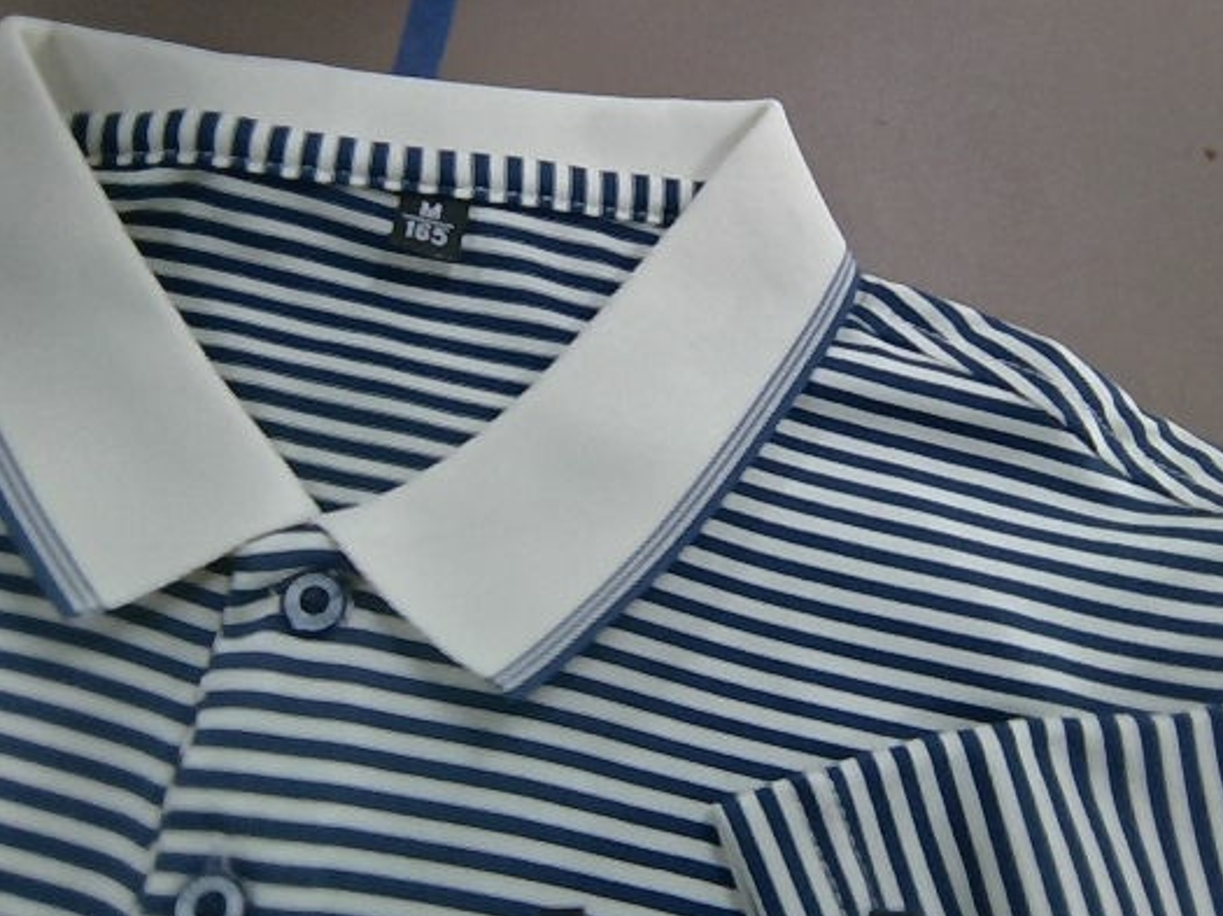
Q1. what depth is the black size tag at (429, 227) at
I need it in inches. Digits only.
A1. 8.6

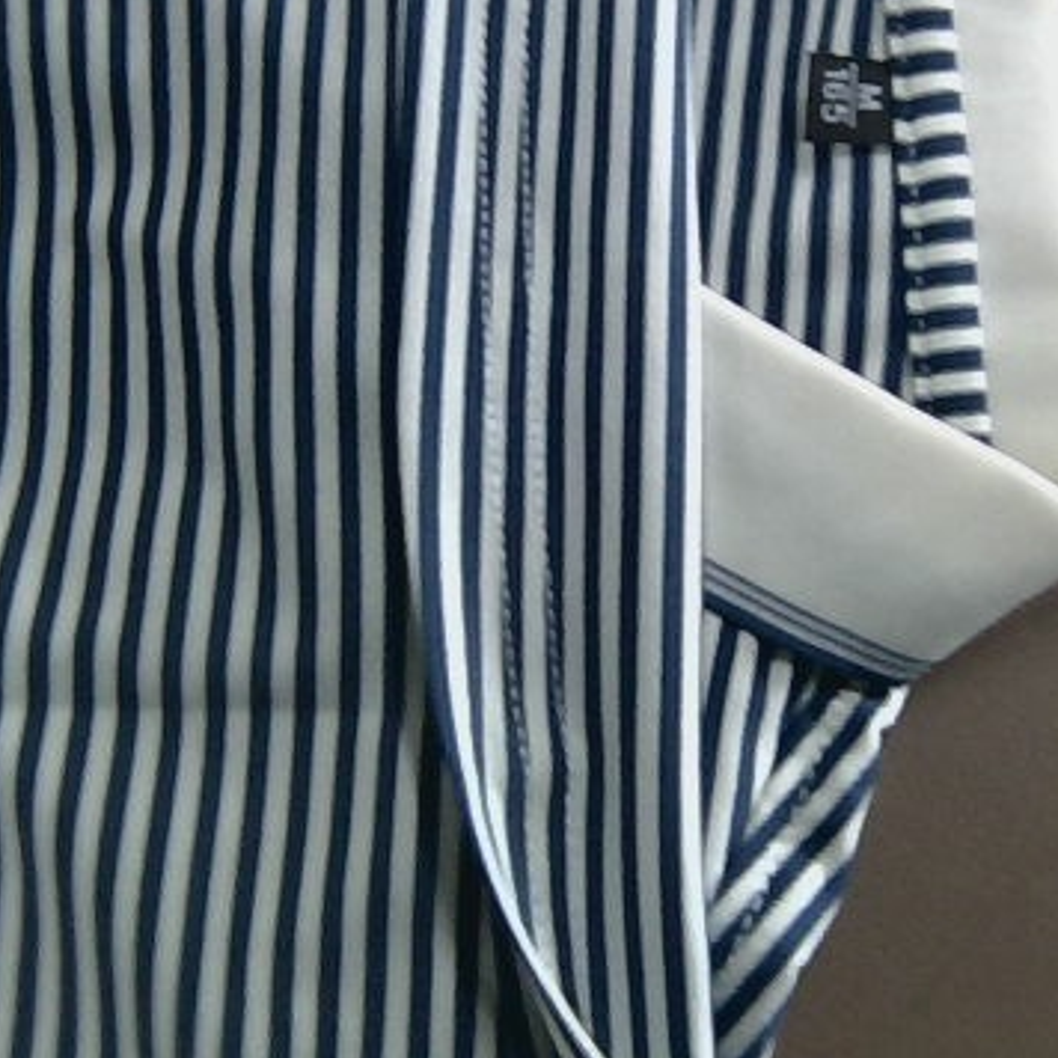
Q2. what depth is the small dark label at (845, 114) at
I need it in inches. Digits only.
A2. 8.4

